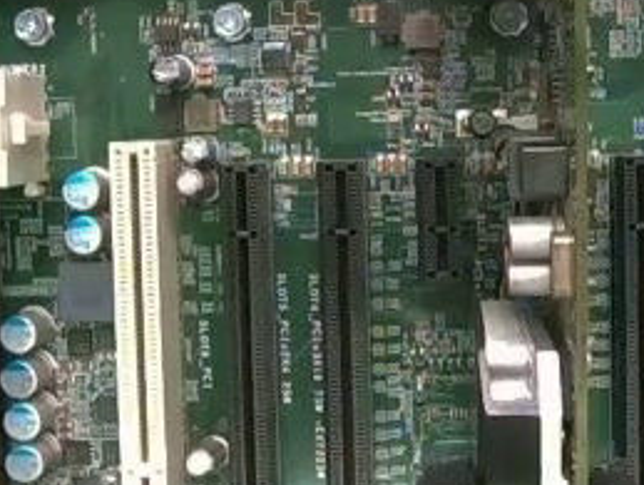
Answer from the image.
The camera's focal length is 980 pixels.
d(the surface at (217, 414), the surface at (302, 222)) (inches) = 2
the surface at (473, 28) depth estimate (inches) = 8
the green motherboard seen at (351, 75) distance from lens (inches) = 8
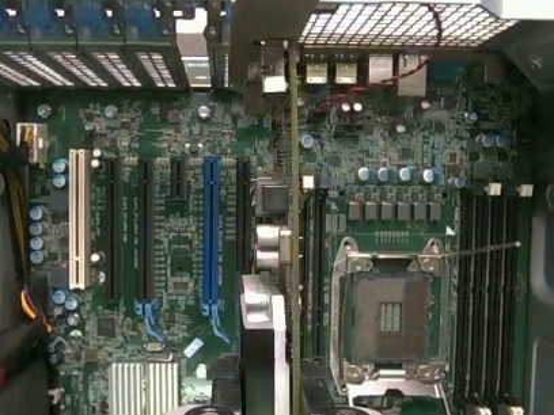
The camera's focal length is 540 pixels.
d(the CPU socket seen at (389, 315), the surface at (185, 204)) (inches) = 6
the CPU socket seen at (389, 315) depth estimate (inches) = 14
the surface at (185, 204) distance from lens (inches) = 13
